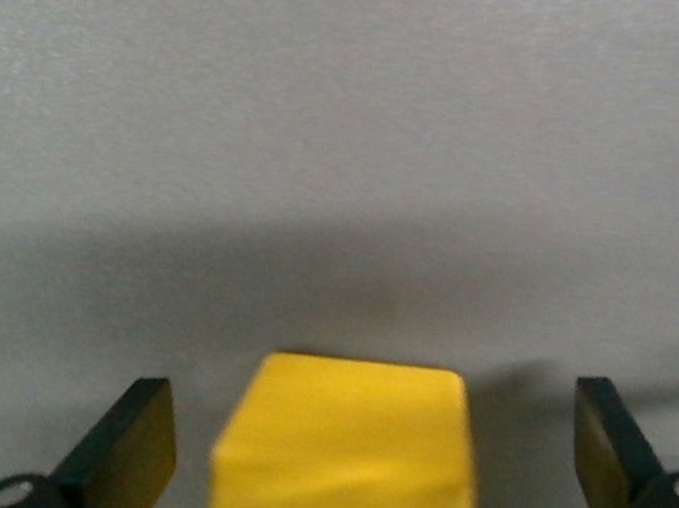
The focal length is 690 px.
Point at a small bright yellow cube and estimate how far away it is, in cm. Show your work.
Position in the image: (343, 475)
Edges: (211, 468), (472, 468)
Size in pixels = 472 - 211 = 261 px
Real size ~ 4.5 cm
Distance from the camera = focal length * real size / size in pixels = 690 * 4.5 / 261 = 11.9 cm
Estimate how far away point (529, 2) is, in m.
0.160
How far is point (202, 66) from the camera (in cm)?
16.2
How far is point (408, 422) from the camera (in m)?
0.135
